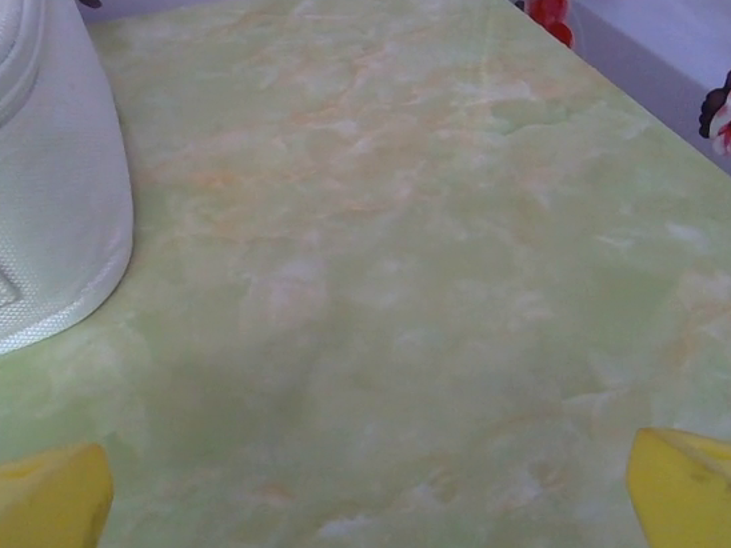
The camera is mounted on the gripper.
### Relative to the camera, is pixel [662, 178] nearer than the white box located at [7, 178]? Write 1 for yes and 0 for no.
0

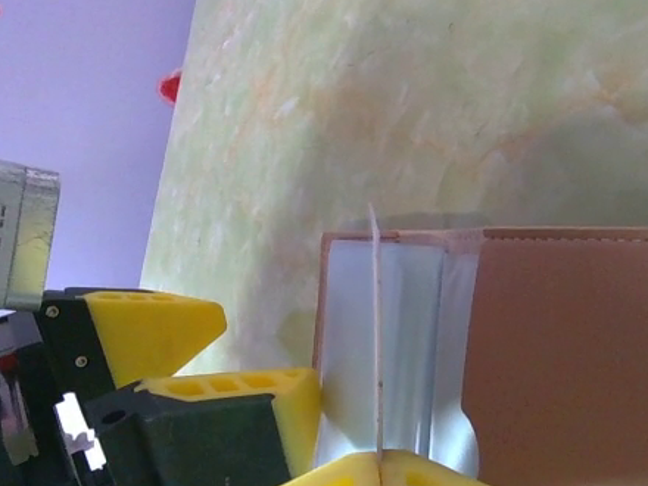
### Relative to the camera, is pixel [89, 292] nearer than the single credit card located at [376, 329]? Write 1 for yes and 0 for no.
0

